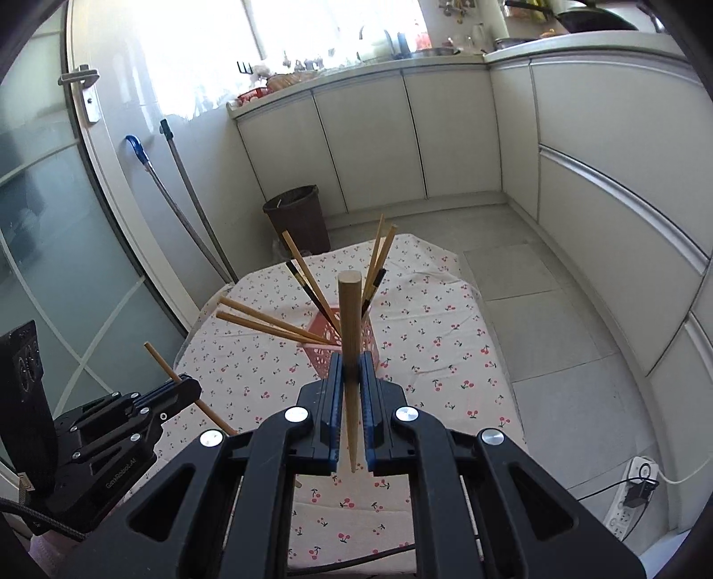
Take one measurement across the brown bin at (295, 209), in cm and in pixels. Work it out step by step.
Actual size: about 21.6 cm
Edge pixels: (274, 228), (323, 217)
Apparent size = sqrt((323 - 274)^2 + (228 - 217)^2) = 50 px
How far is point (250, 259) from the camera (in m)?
1.14
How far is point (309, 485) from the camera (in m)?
0.28
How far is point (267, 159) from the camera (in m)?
1.19
